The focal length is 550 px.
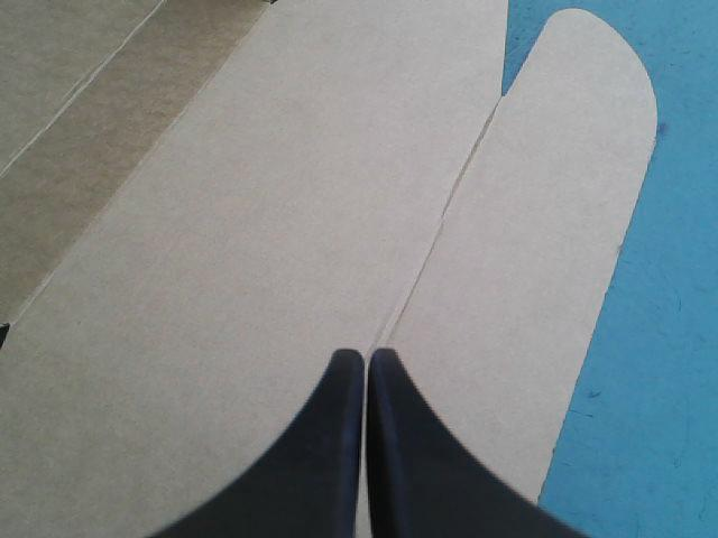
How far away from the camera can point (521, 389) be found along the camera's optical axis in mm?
286

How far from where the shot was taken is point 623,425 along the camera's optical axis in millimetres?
277

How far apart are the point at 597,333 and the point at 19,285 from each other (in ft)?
1.06

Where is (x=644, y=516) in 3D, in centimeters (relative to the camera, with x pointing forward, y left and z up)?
(25.9, -13.3, -12.7)

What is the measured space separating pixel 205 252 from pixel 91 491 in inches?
5.25

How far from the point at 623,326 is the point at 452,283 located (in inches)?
3.63

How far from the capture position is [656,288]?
0.31 metres

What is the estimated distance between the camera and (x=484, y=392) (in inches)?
11.27

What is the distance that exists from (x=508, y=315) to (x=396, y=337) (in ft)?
0.21

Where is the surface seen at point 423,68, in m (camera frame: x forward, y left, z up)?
(0.390, -0.046, 0.122)

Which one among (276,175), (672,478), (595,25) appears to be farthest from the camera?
(595,25)

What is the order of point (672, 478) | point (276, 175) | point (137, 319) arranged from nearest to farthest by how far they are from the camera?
point (672, 478) < point (137, 319) < point (276, 175)

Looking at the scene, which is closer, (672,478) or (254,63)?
(672,478)

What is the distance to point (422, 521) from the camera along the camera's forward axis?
0.203ft

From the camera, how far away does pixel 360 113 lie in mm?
374

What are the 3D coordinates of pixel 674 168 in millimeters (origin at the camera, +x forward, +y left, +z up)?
(342, -194, 45)

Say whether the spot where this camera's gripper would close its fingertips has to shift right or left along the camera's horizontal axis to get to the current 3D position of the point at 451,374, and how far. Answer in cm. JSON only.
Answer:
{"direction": "right", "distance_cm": 4.8}

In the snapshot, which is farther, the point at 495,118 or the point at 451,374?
the point at 495,118

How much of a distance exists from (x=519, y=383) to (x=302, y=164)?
18.5 centimetres

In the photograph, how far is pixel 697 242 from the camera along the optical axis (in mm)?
319

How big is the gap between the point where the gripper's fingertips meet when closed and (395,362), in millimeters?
15

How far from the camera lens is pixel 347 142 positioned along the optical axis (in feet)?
1.19

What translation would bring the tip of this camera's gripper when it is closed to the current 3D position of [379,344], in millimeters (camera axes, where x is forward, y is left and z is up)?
(176, -11, -23)

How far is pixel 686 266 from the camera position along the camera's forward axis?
313 mm

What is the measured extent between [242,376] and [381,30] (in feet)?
0.87

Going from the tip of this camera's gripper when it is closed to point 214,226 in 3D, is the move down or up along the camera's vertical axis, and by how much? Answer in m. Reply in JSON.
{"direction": "up", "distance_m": 0.042}
